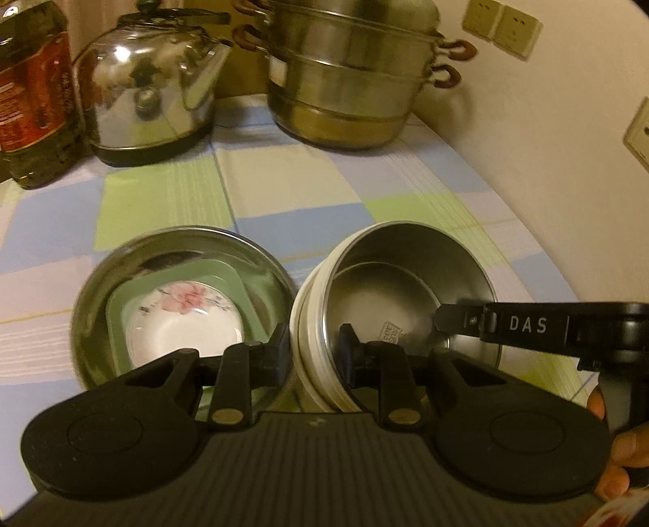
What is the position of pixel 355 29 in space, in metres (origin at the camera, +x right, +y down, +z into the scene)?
(0.050, -0.298, 0.311)

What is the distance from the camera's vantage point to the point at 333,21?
1.001ft

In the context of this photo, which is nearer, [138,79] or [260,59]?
[138,79]

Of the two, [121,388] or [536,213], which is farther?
[536,213]

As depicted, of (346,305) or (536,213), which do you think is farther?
(536,213)

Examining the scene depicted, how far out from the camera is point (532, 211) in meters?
0.44

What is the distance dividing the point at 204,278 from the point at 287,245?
0.337 feet

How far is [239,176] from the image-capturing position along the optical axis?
39.5 cm

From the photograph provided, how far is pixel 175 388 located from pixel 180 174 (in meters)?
0.38

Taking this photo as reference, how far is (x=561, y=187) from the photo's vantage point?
370 mm

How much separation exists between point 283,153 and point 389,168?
17.1 centimetres

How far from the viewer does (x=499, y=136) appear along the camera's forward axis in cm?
45.9

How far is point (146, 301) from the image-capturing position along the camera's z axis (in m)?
0.24

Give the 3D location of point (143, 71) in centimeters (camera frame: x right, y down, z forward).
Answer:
(-23.1, -24.7, 29.6)

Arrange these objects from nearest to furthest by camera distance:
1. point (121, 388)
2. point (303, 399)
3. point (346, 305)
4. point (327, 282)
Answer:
point (121, 388), point (327, 282), point (346, 305), point (303, 399)

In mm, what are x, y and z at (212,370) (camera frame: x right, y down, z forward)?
(-34, 38, 91)

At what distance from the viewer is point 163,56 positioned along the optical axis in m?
0.30

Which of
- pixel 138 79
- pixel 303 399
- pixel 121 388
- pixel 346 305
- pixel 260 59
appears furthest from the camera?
pixel 260 59

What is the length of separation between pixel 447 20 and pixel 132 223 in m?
0.70

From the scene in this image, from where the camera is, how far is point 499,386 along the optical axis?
2.51 inches

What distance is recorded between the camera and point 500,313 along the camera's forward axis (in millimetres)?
126

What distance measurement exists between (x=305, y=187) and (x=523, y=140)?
397mm

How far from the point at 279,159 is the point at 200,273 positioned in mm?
230
